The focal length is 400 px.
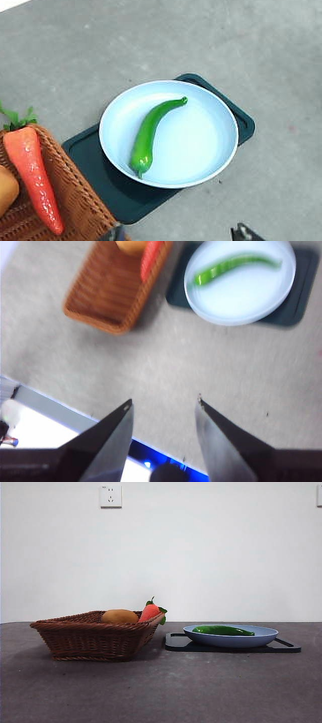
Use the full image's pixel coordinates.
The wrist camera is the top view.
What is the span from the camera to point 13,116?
571mm

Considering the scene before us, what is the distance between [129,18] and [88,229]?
18.11 inches

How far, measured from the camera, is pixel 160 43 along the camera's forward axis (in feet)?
2.457

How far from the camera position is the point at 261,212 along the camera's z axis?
0.524m

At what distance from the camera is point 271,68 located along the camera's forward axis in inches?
28.22

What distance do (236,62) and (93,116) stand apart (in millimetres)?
277

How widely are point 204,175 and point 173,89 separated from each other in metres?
0.172

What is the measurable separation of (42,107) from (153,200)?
0.240 meters

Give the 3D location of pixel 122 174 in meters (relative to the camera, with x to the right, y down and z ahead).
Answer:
(-0.054, 0.075, 0.556)

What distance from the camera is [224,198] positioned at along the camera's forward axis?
1.759 ft

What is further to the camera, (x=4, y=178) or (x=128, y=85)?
(x=128, y=85)

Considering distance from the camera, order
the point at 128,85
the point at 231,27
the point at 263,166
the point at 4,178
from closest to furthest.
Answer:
the point at 4,178
the point at 263,166
the point at 128,85
the point at 231,27

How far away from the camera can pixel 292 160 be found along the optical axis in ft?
1.917

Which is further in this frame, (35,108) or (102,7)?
(102,7)

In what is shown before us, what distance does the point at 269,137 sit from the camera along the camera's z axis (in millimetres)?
613

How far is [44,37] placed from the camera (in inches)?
29.30

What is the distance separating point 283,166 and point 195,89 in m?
0.185

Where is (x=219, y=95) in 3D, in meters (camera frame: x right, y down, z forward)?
(0.096, -0.042, 0.663)

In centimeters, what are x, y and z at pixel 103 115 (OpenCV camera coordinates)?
(-8.5, -0.7, 60.0)

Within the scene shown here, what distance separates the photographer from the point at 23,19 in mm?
775

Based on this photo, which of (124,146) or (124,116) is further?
(124,116)

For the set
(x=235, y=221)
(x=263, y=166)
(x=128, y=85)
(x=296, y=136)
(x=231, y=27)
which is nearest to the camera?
(x=235, y=221)

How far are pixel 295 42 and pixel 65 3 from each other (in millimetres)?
447
